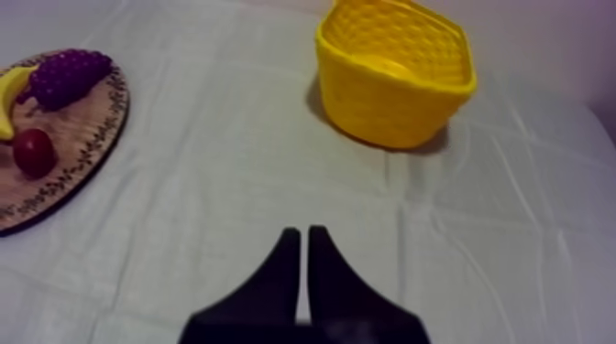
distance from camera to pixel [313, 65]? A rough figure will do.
0.49 metres
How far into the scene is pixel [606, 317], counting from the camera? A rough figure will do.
0.31 metres
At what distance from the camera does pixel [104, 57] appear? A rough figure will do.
0.37 metres
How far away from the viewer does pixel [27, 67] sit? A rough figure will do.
0.38 metres
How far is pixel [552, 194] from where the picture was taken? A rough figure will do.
0.42 metres
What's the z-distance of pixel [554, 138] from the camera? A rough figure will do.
0.52 metres
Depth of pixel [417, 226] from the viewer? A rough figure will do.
0.35 metres
